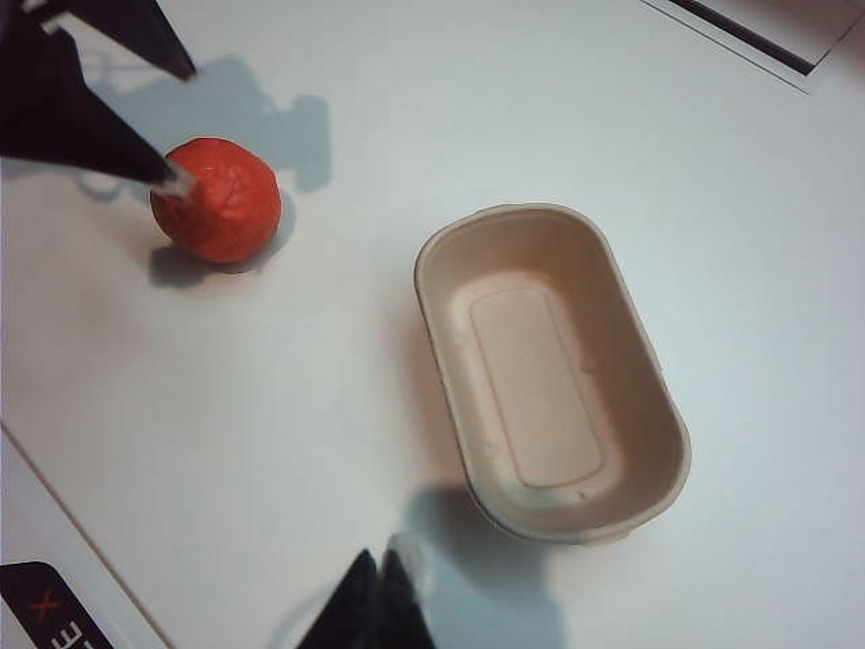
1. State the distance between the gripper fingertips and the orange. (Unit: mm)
The orange is 302 mm away.
